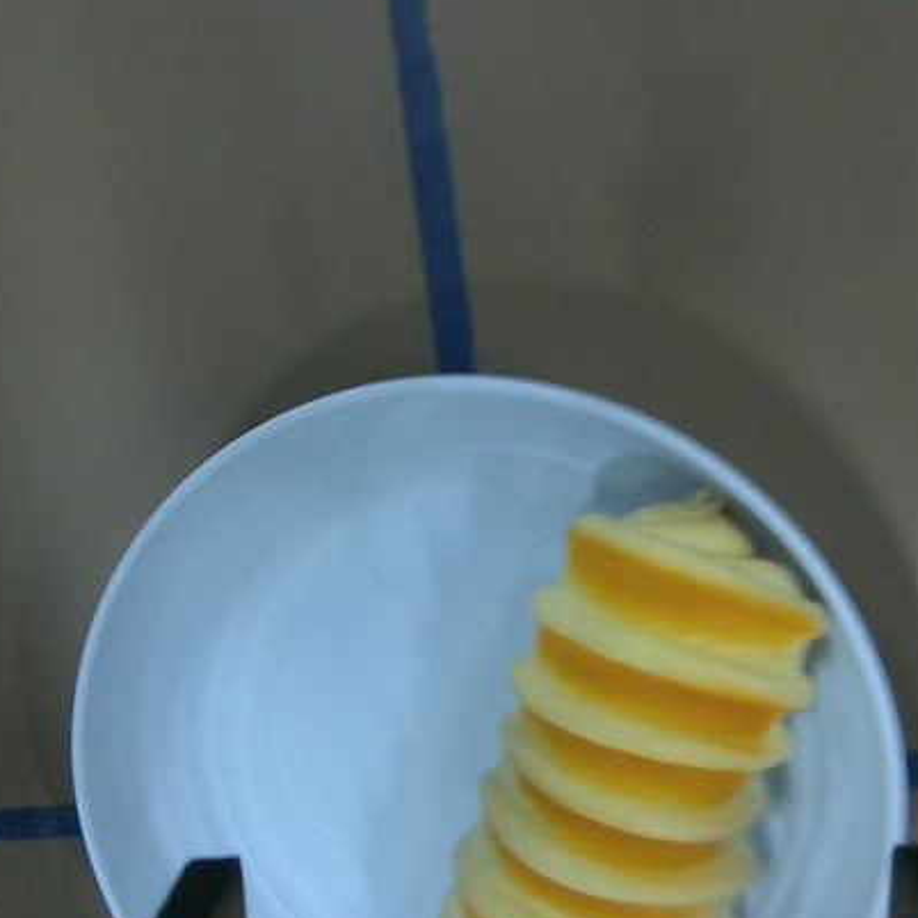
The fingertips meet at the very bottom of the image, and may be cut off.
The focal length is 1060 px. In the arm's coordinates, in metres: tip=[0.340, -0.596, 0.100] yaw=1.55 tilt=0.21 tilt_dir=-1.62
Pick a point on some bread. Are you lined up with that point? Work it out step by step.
Bread: at (635, 768)
Where the gripper would land: (603, 738)
Gap right in the image: about 0.006 m
Gap up in the image: about -0.007 m
Image right, in the arm's axes = (cos(yaw), sin(yaw)) = (cos(1.55), sin(1.55)) = (0.021, 1.000)
Image up, in the arm's axes = (-sin(yaw), cos(yaw)) = (-1.000, 0.021)
Move = gap right * image right + gap up * image up = 0.006 * (0.021, 1.000) + (-0.007) * (-1.000, 0.021) = (0.007, 0.006) m
New position = tip + move = (0.340, -0.596) + (0.007, 0.006) = (0.347, -0.590) m
Length of the move = sqrt(0.007^2 + 0.006^2) = 0.009 m
Lined up (within 0.02 m)? 0.009 < 0.02, so yes
